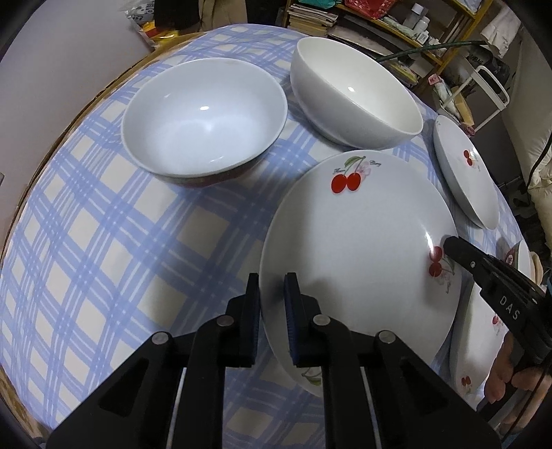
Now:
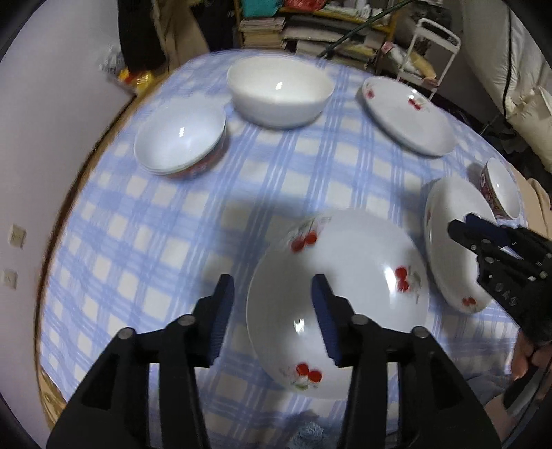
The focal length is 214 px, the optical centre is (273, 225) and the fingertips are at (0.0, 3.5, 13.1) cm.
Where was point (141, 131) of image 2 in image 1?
[142, 91]
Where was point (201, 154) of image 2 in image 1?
[236, 163]
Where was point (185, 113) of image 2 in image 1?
[221, 83]
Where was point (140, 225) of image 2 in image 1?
[114, 240]
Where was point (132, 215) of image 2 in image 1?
[104, 219]
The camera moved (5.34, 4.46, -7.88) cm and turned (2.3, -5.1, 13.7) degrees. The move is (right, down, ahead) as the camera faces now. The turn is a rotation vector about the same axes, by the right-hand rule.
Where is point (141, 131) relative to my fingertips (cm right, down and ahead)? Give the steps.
Match in image 1: (142, 91)
Lens distortion: too large to triangulate
Estimated depth ≈ 20.3 cm
Right of the camera ≈ -15.8 cm
Down from the camera ≈ -11.3 cm
Offset = (right, down, depth) - fingertips = (-15.8, -11.3, 20.3) - (0.0, 3.5, 13.1) = (-15.8, -14.8, 7.2) cm
Would the fingertips close on that exact spot? no
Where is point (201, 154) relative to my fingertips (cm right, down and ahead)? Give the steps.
Match in image 1: (236, 163)
Lens distortion: too large to triangulate
Estimated depth ≈ 18.9 cm
Right of the camera ≈ -6.9 cm
Down from the camera ≈ -6.7 cm
Offset = (right, down, depth) - fingertips = (-6.9, -6.7, 18.9) - (0.0, 3.5, 13.1) = (-6.9, -10.2, 5.8) cm
Would the fingertips close on that exact spot? no
